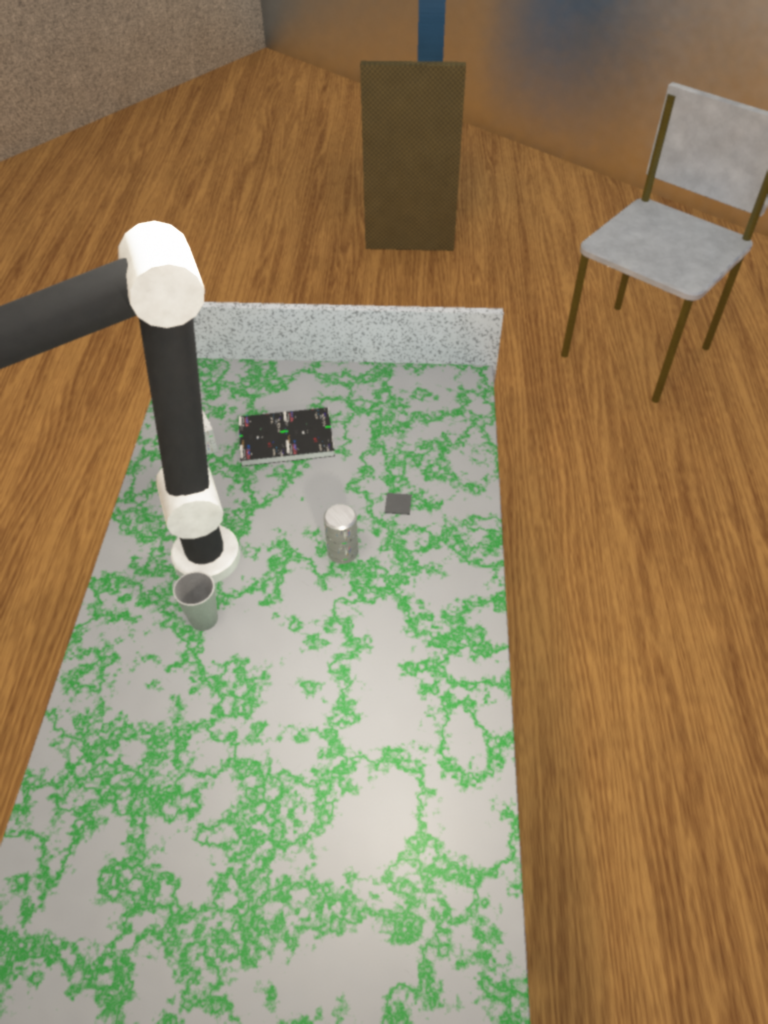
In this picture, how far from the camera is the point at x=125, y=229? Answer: ~11.9 ft.
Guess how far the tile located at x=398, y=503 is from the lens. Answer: ~5.9 ft.
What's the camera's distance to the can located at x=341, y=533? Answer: ~5.3 ft.
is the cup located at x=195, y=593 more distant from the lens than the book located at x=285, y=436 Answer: No.
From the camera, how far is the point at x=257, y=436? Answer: ~6.2 ft.
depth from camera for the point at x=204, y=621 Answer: ~5.1 ft.
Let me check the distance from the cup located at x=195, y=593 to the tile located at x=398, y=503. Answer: ~1.6 ft.
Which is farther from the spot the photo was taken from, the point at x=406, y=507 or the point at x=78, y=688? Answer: The point at x=406, y=507.
